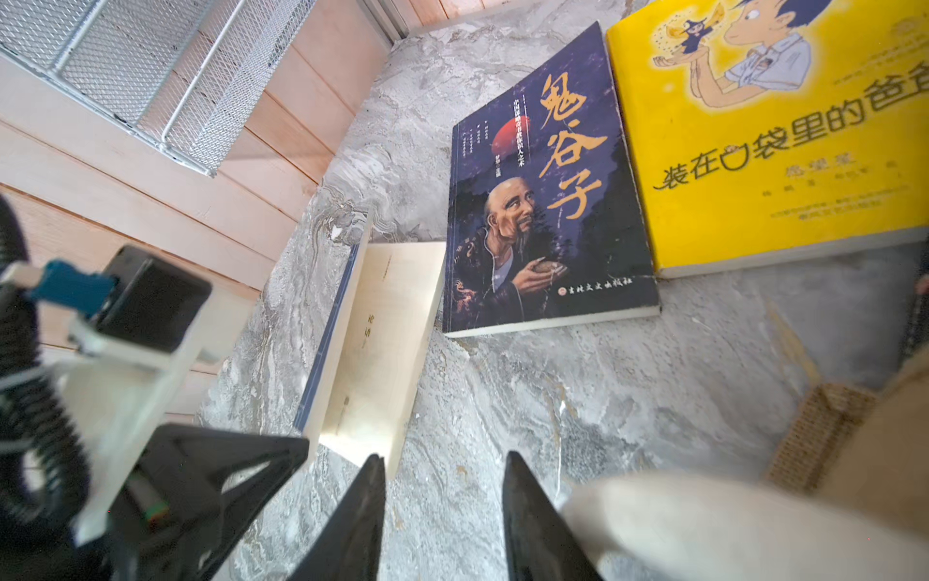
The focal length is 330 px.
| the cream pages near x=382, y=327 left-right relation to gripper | left |
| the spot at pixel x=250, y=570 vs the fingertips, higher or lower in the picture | lower |
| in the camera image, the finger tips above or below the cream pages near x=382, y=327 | below |
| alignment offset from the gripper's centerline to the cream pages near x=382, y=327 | 61 millimetres to the left; 78 millimetres down |
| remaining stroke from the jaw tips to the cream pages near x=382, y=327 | 191 millimetres |
